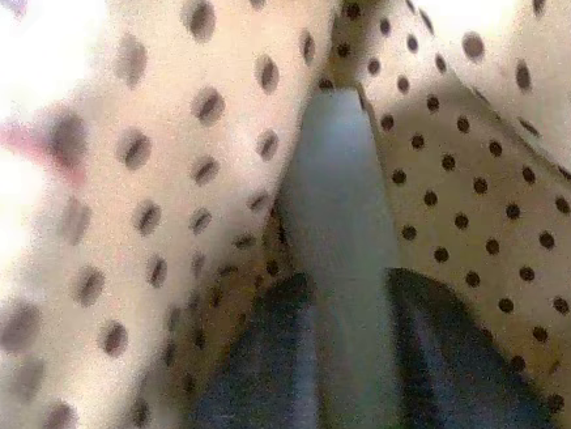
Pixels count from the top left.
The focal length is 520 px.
Operator: The surface at (237, 38) and the pale mint green marker near (335, 194): distance? [m] Just the number.
Robot: 0.043
Operator: Depth of the surface at (237, 38) from the viewer? [m] Just the number.
Robot: 0.068
Operator: Can you tell how far the surface at (508, 258) is from the camera? [m] Just the number.
Robot: 0.107
Operator: Could you estimate how far the surface at (485, 251) is from the camera? [m] Just the number.
Robot: 0.109
Operator: The pale mint green marker near (335, 194): less than 0.18 m from camera?
Robot: yes
Operator: Tell me the distance between the camera and the surface at (378, 217). [m] Just the number.
Robot: 0.102
Operator: What's the z-distance of the surface at (243, 345) from the camera? [m] Just the number.
Robot: 0.071
Operator: For the log: distance between the surface at (243, 345) and the surface at (378, 217)? [m] Just the number.
Robot: 0.043
